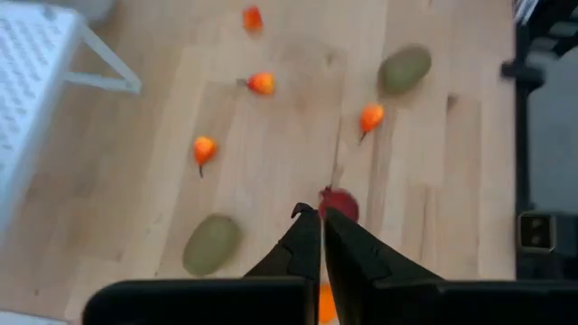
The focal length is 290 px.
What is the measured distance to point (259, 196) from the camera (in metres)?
0.366

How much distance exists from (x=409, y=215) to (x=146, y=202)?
0.328m

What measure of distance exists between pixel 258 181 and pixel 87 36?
9.20 inches

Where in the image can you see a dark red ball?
[340,204]

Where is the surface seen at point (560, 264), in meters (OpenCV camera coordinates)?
(0.288, 0.107, 0.309)

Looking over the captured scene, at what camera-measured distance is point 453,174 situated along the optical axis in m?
0.374

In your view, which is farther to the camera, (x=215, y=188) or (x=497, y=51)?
(x=497, y=51)

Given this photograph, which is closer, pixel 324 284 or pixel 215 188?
pixel 324 284

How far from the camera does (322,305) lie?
12.04 inches

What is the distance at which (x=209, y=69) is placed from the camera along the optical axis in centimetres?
40.6

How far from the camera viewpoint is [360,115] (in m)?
0.387

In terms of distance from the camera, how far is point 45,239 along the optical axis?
0.352 metres

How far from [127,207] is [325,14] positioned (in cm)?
37.9

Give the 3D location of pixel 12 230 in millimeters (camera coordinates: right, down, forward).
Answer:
(-342, 80, 355)

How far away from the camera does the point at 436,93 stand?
0.400 m

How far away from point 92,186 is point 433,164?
0.437m

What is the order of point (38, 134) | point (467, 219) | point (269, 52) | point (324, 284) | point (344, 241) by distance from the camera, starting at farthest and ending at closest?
point (269, 52) > point (467, 219) > point (324, 284) > point (38, 134) > point (344, 241)

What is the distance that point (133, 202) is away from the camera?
0.363 m
